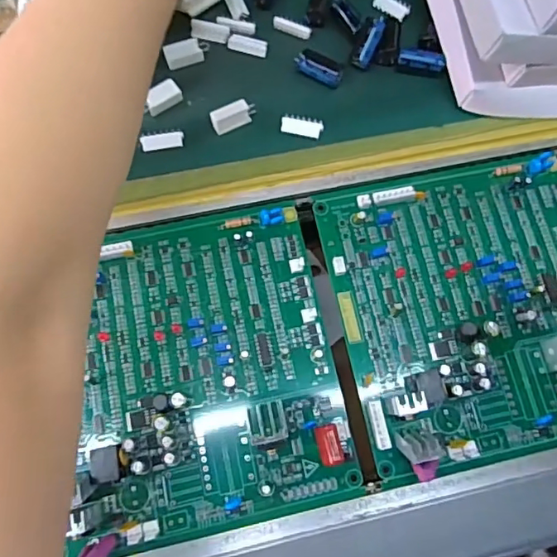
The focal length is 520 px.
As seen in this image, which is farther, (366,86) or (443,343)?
(366,86)

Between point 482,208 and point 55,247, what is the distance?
278mm

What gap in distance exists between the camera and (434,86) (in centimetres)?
36.1

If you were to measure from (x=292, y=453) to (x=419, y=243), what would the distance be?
6.16 inches

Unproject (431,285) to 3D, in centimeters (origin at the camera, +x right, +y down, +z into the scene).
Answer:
(10.0, 0.4, 33.5)

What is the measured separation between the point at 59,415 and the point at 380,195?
24.7 centimetres

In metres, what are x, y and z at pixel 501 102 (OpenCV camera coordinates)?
(0.150, -0.118, 0.339)

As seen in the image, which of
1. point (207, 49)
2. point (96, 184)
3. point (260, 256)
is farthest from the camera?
point (207, 49)

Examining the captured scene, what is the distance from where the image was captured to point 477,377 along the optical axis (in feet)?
1.023

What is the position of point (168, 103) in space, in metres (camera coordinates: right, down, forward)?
(-0.075, -0.121, 0.356)

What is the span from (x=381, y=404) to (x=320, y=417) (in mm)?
37

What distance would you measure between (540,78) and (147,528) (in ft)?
1.191

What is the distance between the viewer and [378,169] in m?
0.350

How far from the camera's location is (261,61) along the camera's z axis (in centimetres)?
37.3

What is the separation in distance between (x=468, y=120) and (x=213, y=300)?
0.693ft

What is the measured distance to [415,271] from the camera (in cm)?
33.7

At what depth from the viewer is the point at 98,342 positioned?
1.055 feet

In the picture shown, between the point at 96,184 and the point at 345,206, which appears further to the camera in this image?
the point at 345,206

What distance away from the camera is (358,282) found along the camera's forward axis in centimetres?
33.5

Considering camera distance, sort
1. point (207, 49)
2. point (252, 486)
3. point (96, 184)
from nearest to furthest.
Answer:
point (96, 184) → point (252, 486) → point (207, 49)

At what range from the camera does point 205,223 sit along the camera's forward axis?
34.4 cm

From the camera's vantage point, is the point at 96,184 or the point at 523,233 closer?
the point at 96,184

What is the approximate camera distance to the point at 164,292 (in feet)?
1.087
